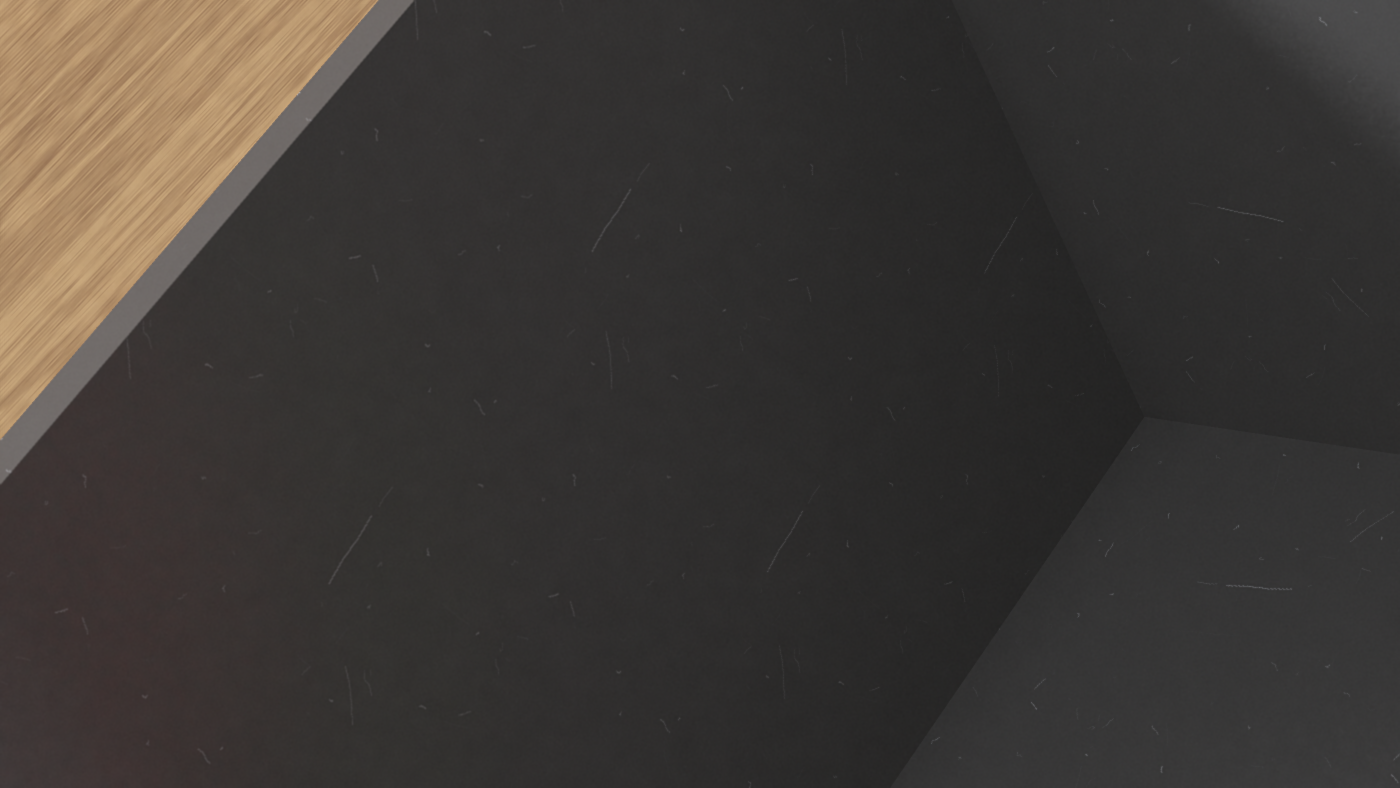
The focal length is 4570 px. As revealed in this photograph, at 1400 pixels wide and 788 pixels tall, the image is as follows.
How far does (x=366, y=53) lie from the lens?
0.79 m

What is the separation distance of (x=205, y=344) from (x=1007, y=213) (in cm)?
22.4

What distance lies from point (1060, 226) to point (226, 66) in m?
0.37

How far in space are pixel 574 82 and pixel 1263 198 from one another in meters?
0.15

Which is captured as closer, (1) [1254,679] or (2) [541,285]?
(2) [541,285]

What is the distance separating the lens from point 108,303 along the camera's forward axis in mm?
1238

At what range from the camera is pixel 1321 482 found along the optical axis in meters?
0.94

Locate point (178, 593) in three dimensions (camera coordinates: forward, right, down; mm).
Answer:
(767, -88, 34)

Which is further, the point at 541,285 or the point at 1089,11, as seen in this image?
the point at 1089,11

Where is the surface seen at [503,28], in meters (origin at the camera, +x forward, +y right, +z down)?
(0.811, -0.035, -0.065)

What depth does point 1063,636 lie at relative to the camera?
0.94 meters

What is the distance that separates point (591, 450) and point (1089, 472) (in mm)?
160

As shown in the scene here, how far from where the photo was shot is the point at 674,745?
872 mm

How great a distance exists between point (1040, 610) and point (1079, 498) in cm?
3.0

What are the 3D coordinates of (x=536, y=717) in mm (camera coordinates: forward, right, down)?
(840, -30, 59)

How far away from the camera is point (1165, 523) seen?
95.1cm

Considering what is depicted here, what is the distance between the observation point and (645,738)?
865 millimetres

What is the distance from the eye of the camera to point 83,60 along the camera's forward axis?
121.7cm

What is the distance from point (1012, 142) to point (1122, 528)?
0.09m

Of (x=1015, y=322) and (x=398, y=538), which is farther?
(x=1015, y=322)

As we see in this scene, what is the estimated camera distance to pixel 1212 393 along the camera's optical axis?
0.96 metres
